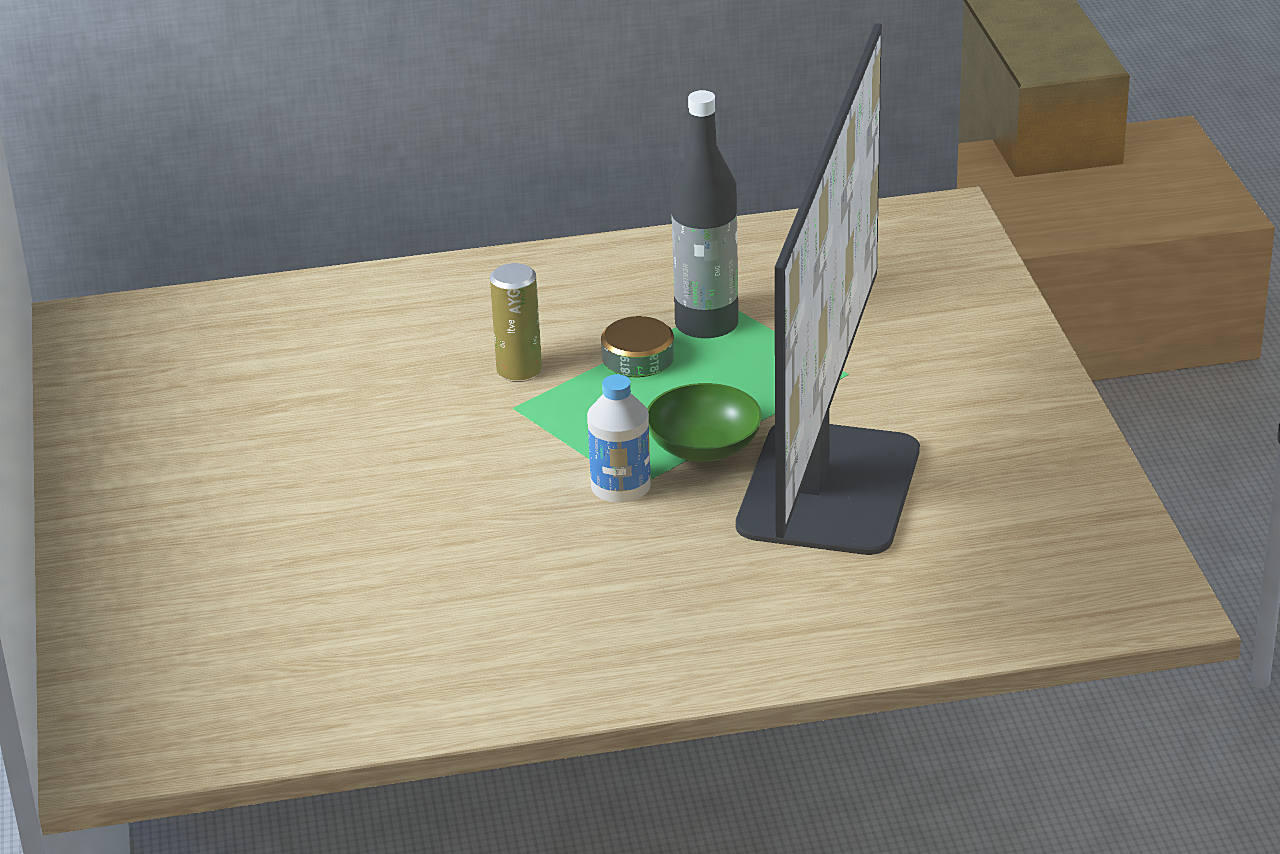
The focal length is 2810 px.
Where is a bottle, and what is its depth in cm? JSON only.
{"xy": [619, 443], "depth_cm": 300.9}
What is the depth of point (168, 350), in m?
3.334
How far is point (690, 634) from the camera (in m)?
2.864
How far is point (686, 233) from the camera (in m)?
3.242
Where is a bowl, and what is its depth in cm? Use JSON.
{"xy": [704, 421], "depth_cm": 316.6}
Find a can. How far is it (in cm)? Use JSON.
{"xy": [637, 346], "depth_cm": 324.3}
